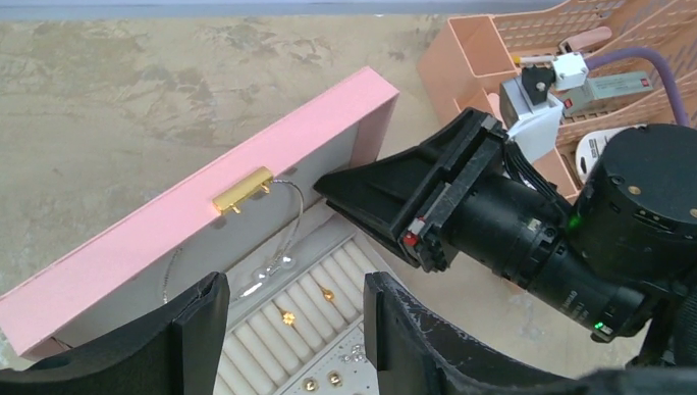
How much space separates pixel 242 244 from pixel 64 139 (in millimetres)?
268

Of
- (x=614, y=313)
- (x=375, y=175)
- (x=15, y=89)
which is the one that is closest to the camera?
(x=614, y=313)

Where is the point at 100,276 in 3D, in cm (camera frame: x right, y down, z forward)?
(-11.6, 3.7, 19.7)

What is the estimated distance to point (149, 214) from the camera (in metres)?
0.213

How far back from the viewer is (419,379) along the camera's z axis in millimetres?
79

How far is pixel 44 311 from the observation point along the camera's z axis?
0.602 feet

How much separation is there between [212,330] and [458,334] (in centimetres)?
6.6

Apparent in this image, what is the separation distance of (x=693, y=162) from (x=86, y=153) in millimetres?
480

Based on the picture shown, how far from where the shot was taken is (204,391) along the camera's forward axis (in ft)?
0.367

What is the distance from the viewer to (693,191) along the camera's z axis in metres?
0.181

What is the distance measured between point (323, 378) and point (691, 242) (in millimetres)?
266

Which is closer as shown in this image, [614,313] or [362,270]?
[614,313]

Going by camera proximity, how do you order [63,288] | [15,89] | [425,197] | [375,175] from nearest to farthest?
[63,288], [425,197], [375,175], [15,89]

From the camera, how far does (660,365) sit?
0.692 feet

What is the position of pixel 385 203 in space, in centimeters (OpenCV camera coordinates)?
(2.4, 0.4, 29.6)

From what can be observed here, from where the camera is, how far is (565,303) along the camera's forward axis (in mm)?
249

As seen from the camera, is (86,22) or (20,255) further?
(86,22)

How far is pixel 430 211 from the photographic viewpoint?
27.2 centimetres

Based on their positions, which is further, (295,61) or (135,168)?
(295,61)

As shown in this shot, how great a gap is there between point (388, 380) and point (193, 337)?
0.163 feet

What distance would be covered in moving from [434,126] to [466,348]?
1.701 feet

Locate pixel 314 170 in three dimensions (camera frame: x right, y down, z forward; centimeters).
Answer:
(-2.4, -1.8, 29.9)

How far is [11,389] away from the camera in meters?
0.041
